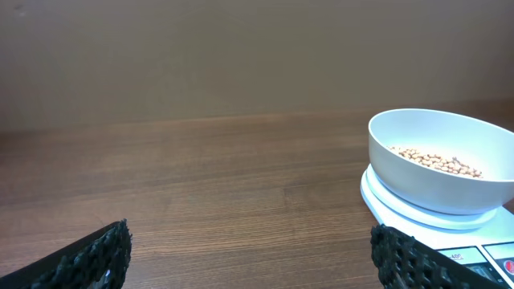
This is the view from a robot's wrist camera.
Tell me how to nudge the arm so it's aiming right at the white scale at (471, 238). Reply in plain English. Move 226 millimeters right and 135 millimeters down.
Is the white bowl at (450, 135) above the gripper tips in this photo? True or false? True.
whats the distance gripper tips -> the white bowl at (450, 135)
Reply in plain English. 374 millimeters away.
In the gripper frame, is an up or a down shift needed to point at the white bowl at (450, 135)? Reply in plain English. Move the gripper down.
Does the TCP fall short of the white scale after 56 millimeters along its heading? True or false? true
